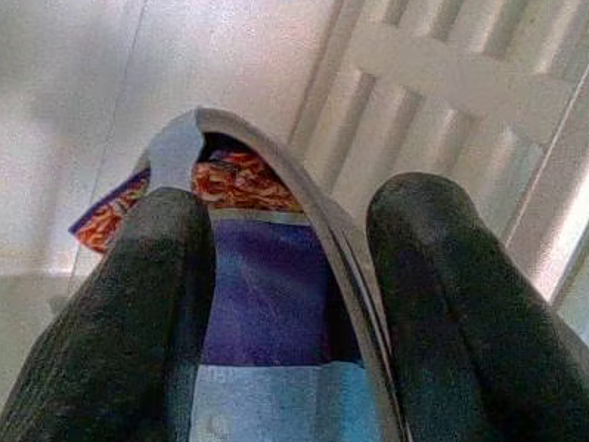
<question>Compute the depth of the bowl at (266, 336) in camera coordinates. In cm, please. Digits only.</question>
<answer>11.2</answer>
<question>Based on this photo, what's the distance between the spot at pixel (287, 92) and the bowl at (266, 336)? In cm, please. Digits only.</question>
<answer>24.5</answer>
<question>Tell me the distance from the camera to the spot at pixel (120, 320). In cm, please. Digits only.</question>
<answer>6.5</answer>
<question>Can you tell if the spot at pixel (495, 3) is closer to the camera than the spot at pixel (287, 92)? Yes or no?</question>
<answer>Yes</answer>
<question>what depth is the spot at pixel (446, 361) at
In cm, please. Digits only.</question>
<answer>7.1</answer>
